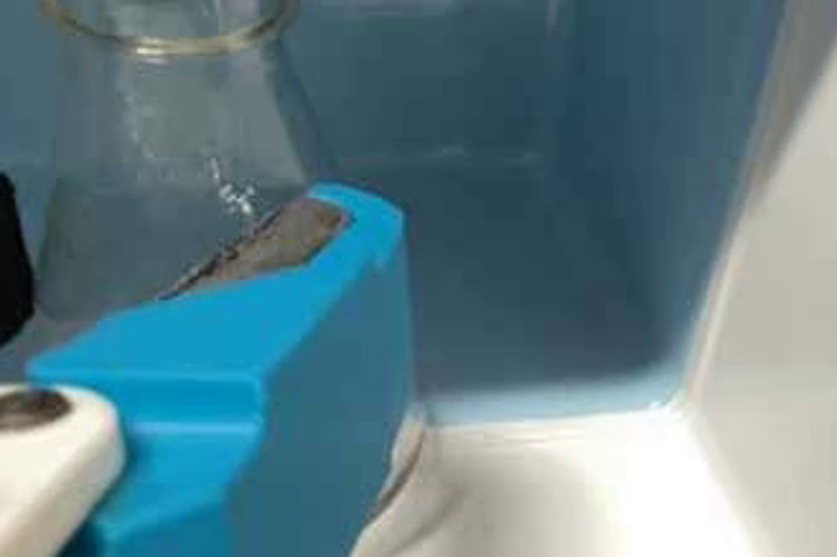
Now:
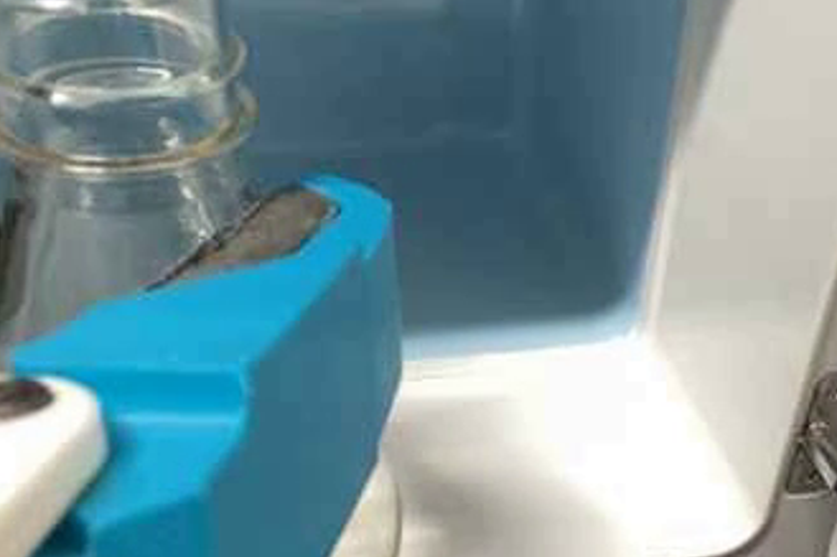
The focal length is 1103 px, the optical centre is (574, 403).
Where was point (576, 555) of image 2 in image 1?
out of view
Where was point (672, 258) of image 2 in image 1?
[727, 329]
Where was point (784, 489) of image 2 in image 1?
out of view
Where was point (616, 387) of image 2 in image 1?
[653, 465]
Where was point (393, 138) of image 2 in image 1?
[400, 155]
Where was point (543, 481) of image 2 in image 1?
out of view
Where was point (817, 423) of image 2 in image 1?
out of view
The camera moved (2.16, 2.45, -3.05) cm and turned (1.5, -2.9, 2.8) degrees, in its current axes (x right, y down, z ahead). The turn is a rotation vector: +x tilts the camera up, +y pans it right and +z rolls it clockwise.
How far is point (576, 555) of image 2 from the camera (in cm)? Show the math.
Same point in image 1: out of view, so can't triangulate
Depth by eye ≈ 24.9 cm
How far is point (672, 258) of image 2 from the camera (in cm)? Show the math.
Same point in image 1: (727, 329)
Lens distortion: small
Without the rotation = (727, 329) rotated by (-1.5, 2.9, -2.8) degrees = (781, 349)
Disparity in x = 781 − 672 = 109 px
Pixels from centre = 781 − 574 = 207 px
Depth = (focal length × move right − pixels from centre × move ahead) ÷ disparity = (1103 × 2.16 − 207 × (-3.05)) ÷ 109 = (2382.48 − (-631.35)) ÷ 109 = 3013.83 ÷ 109 = 27.6 cm
